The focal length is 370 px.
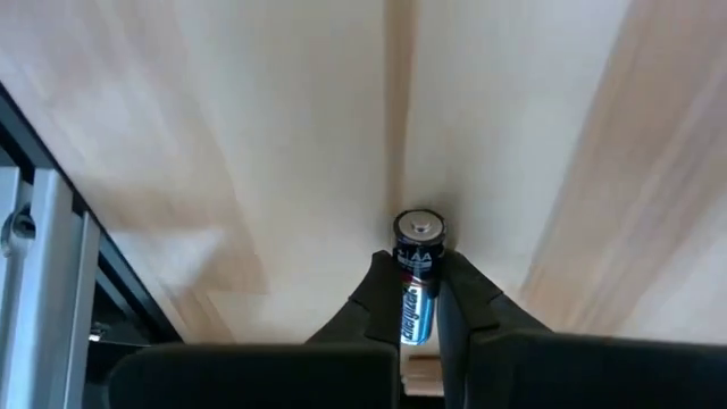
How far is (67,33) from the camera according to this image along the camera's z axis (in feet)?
0.28

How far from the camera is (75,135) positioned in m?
0.10

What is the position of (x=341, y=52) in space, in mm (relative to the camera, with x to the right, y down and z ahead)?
(-6, -33, 80)

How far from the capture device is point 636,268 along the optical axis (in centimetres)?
10.9

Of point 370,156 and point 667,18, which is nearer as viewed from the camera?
point 667,18

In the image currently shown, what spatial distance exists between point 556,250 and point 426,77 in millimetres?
66

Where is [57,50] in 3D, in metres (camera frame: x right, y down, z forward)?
(-0.076, -0.038, 0.088)

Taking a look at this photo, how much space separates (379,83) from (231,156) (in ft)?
0.15

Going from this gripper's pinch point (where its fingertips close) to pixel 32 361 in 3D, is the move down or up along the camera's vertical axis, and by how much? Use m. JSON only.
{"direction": "down", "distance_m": 0.027}

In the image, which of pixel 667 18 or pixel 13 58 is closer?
pixel 667 18

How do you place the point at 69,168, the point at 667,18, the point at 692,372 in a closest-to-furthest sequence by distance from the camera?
the point at 692,372 < the point at 667,18 < the point at 69,168

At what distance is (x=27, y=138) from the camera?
10.2cm

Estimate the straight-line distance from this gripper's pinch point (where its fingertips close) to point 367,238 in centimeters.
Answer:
1.5

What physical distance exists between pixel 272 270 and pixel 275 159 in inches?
1.95

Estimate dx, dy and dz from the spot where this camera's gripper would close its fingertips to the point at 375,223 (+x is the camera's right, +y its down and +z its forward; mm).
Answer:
(-9, -13, 2)

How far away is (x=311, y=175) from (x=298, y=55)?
33 millimetres

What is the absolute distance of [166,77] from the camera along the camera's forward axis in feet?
0.29

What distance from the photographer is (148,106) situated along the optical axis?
9.5 centimetres

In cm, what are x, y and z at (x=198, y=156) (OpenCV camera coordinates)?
(-4.8, -1.4, 10.3)

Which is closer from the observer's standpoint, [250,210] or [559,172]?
[559,172]

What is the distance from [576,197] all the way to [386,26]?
0.212ft

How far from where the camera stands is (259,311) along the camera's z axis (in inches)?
6.00

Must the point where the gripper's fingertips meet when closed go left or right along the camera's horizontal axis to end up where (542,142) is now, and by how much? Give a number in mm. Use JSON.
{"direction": "right", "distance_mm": 31}

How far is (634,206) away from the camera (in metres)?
0.10

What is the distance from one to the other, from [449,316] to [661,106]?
0.07 metres

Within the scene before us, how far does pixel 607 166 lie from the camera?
8.9cm

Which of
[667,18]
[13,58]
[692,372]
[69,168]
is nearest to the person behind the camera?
[692,372]
